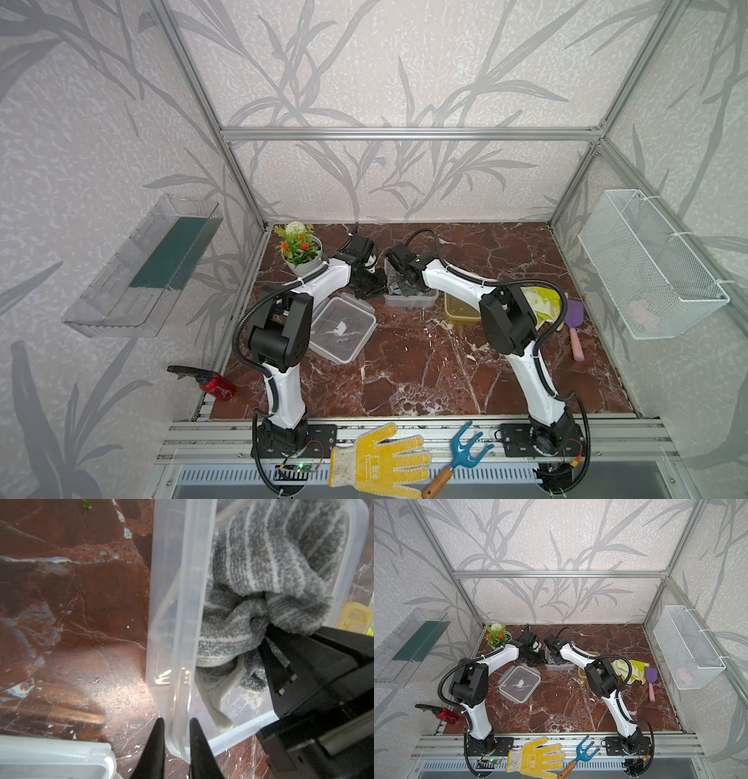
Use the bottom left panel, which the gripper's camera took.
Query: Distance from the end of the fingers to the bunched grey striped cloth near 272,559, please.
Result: I estimate 10.4 cm.
